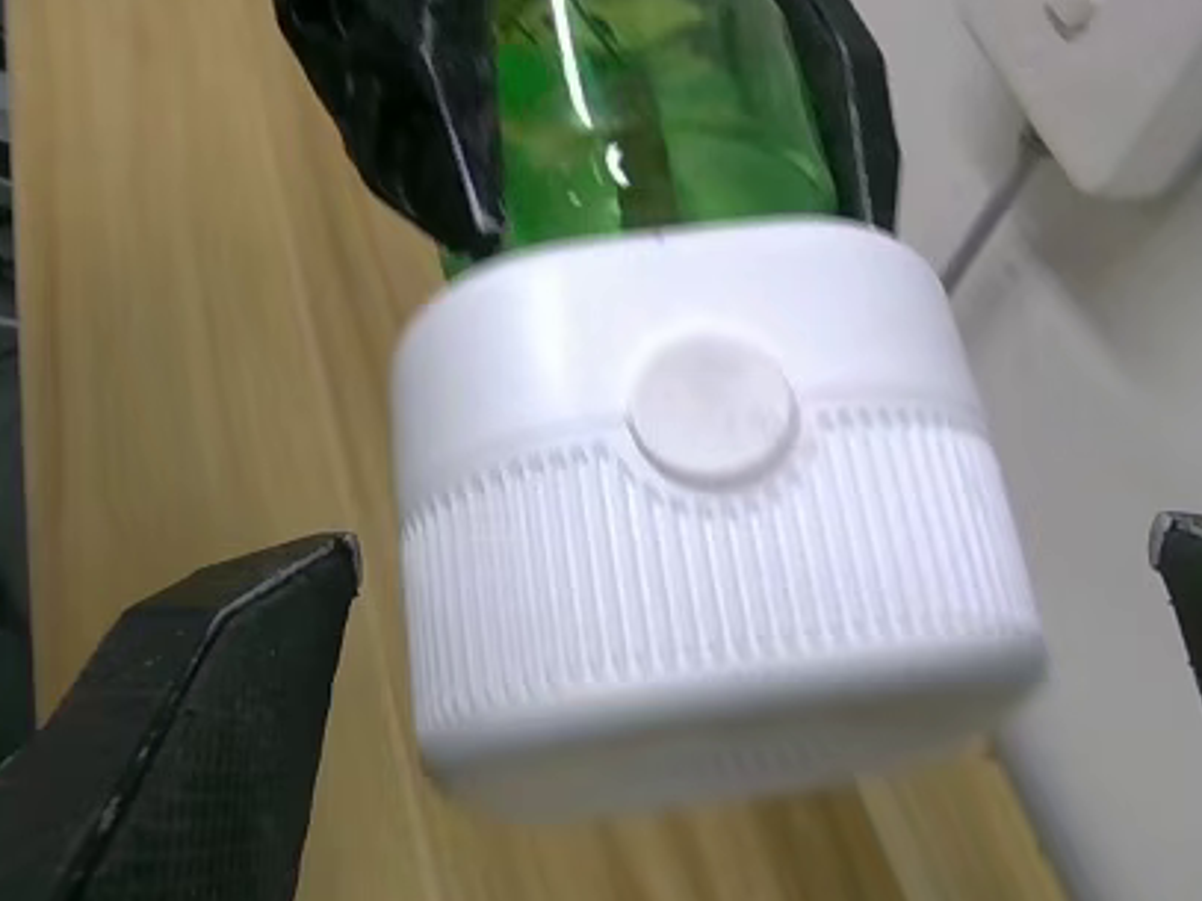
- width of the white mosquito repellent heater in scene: 2.0 inches
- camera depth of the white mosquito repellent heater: 3.4 inches
